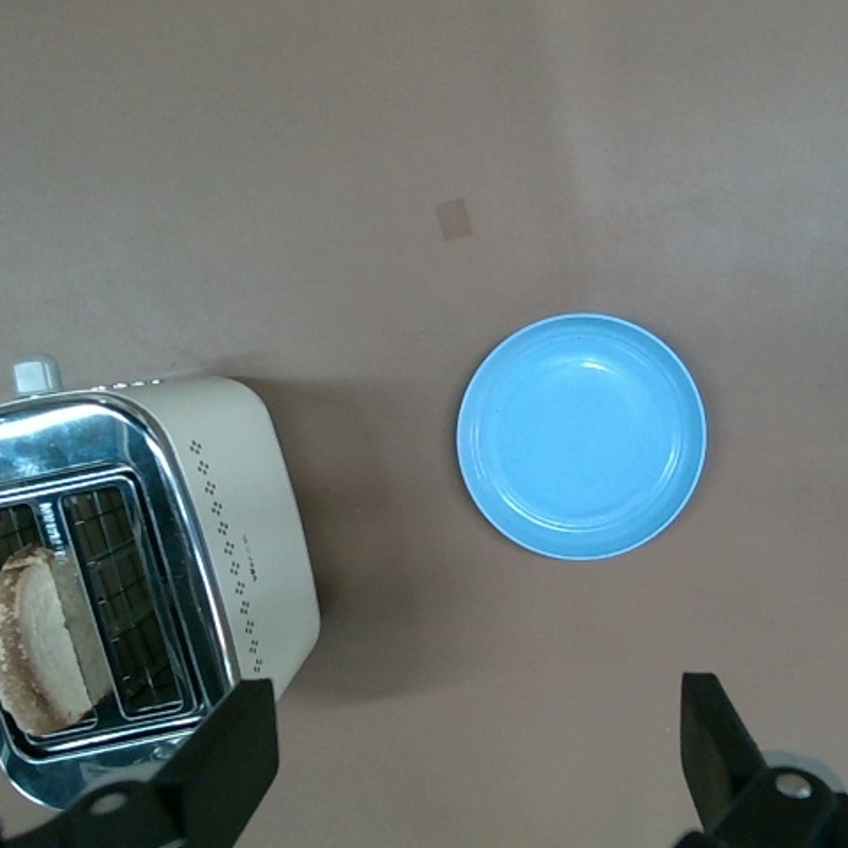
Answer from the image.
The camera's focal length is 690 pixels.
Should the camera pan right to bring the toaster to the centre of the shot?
No.
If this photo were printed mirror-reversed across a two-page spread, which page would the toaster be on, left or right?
Right.
